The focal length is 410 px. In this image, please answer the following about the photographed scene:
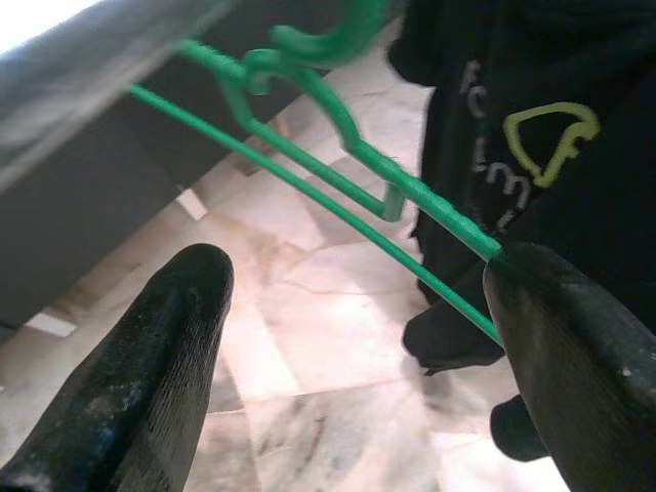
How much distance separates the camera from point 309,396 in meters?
0.808

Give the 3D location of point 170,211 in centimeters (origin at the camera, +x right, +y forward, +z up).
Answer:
(-40.4, 103.3, 8.9)

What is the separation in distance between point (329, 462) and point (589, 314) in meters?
0.786

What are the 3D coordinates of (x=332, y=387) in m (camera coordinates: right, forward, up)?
(0.002, 0.808, -0.275)

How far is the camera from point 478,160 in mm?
346

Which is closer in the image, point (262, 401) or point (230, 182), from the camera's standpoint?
point (262, 401)

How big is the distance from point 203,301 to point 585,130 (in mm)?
257

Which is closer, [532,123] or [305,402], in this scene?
[532,123]

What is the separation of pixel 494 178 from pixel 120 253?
932mm

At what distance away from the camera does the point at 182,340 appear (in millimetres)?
67

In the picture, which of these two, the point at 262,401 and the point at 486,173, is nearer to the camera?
the point at 486,173

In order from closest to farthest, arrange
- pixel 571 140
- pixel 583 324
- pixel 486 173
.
1. pixel 583 324
2. pixel 571 140
3. pixel 486 173

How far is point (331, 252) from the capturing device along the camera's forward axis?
0.925 meters

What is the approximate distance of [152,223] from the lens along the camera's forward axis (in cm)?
102.6

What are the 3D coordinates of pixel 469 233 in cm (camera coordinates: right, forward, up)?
(3.9, 11.7, 0.4)

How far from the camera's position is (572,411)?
0.068 metres

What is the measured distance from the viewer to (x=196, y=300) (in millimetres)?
75

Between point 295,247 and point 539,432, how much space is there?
2.864ft

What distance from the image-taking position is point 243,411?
0.813 meters

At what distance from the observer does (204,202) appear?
103.1 cm

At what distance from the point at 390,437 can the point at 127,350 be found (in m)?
0.784

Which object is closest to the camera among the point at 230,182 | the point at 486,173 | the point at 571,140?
the point at 571,140
